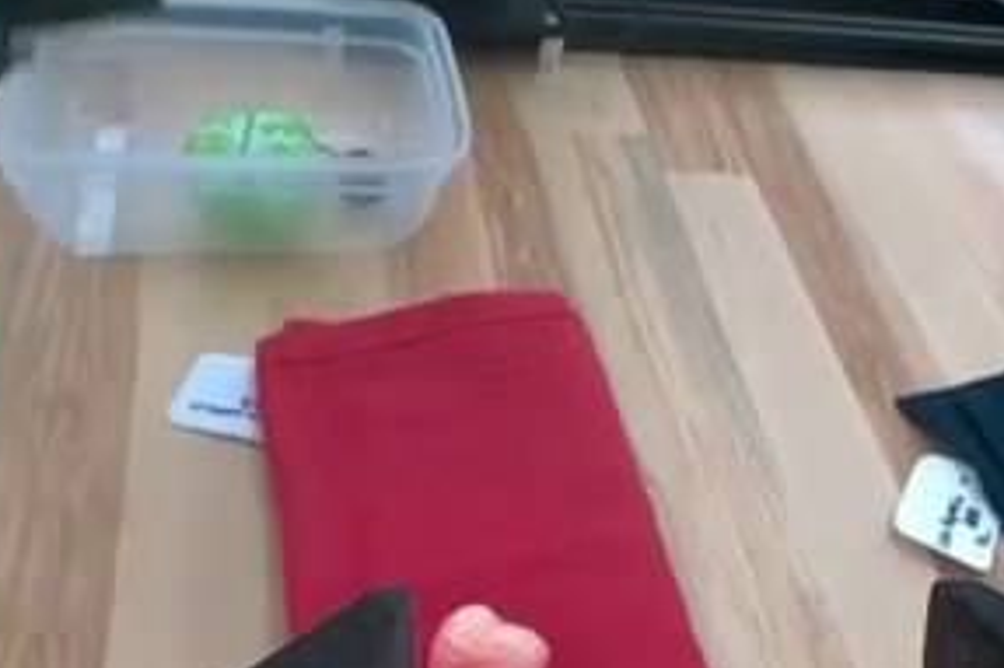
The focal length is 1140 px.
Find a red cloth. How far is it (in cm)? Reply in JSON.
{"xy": [449, 456], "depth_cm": 37.1}
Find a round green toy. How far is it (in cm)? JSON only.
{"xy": [257, 208], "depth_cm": 41.6}
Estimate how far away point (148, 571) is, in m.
0.33
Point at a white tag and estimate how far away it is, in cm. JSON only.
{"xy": [949, 515], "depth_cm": 40.1}
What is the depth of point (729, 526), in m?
0.38
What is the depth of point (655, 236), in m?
0.49
